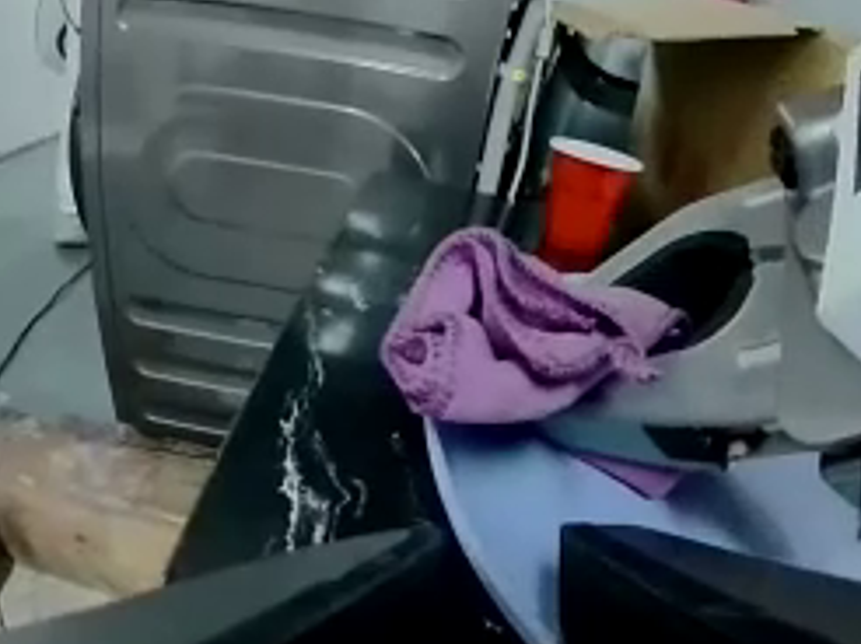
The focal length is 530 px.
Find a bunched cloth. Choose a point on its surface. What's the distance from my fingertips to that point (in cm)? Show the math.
Where the fingertips would meet: pixel (539, 515), depth ≈ 11.0 cm
Bunched cloth: pixel (505, 320), depth ≈ 13.5 cm
Ahead = object depth − fingertip depth = 13.5 − 11.0 = 2.5 cm
Right of the fingertips ≈ -0.7 cm
Down from the fingertips ≈ -4.1 cm
Straight-line distance = √(ahead² + right² + down²) = √(2.5² + (-0.7)² + (-4.1)²) = 4.9 cm
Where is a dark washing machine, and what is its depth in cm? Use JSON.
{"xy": [271, 148], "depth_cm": 58.9}
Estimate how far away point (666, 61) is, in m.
0.834
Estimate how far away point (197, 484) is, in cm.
70.5
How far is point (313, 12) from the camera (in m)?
0.531
